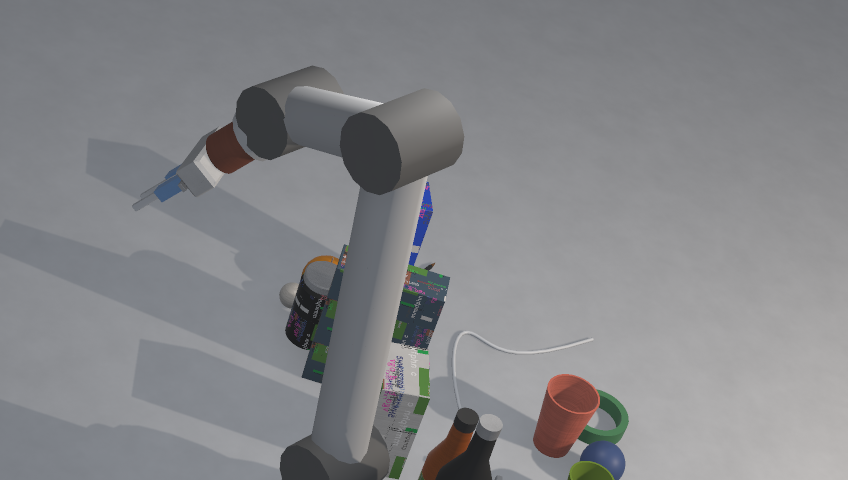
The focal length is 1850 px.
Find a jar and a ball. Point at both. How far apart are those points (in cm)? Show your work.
Jar: at (309, 303), depth ≈ 269.9 cm
Ball: at (605, 457), depth ≈ 266.9 cm
Gap across the image ≈ 48.2 cm
Depth gap = 269.9 - 266.9 = 3.0 cm
Straight-line distance = sqrt(gap across the image^2 + depth gap^2) = sqrt(48.2^2 + 3.0^2) = 48.3 cm
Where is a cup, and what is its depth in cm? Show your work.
Position in the image: (564, 414)
Edge pixels: (544, 453), (581, 378)
Span in pixels = sqrt((581 - 544)^2 + (453 - 378)^2) = 84 px
Physical span ≈ 12.3 cm
Depth = focal length * physical span / span in pixels = 1850 * 12.3 / 84 = 270.9 cm
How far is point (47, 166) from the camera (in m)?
2.918
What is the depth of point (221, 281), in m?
2.825
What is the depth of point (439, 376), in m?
2.796
